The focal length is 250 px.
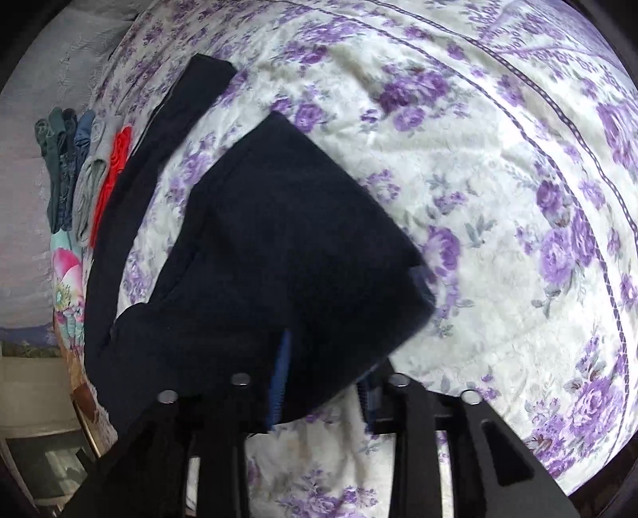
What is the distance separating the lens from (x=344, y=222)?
107mm

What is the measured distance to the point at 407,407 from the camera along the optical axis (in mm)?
62

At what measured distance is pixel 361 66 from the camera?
0.107m

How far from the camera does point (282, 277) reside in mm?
120

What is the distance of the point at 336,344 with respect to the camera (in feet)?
0.340

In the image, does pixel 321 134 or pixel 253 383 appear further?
pixel 321 134

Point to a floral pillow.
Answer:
[66,279]

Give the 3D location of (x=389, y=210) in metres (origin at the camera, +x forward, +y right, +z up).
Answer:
(0.101, 0.030, 0.026)

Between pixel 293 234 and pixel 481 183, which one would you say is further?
pixel 293 234

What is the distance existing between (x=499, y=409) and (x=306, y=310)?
0.102 meters

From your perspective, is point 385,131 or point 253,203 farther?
point 253,203

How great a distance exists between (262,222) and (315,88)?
92 mm

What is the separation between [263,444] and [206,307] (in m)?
0.101

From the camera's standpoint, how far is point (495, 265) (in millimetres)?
78

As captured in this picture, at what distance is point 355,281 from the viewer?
0.337 ft

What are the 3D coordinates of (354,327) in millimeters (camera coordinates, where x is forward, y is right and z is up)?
(100, 14, -24)

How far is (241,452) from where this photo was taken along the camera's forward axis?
0.049 metres

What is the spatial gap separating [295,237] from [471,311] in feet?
0.280
